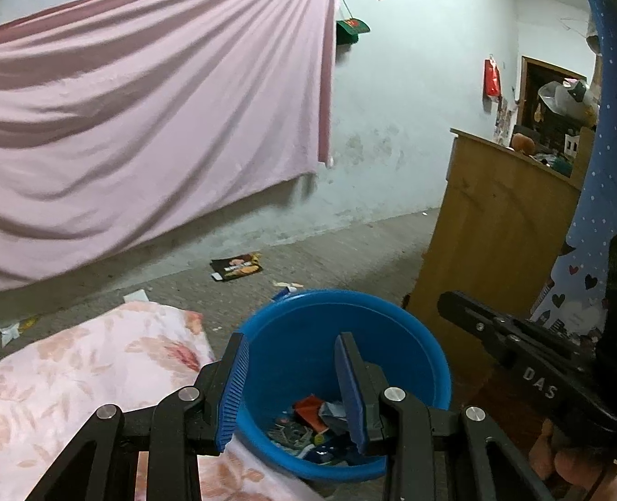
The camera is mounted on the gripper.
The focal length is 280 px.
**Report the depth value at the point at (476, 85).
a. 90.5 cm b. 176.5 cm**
b

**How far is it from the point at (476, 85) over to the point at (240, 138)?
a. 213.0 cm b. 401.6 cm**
a

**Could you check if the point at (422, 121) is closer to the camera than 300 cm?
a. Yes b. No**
a

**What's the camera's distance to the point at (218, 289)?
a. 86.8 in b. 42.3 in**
b

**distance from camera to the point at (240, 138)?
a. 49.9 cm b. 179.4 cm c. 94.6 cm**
c

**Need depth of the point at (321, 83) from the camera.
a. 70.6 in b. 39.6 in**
b

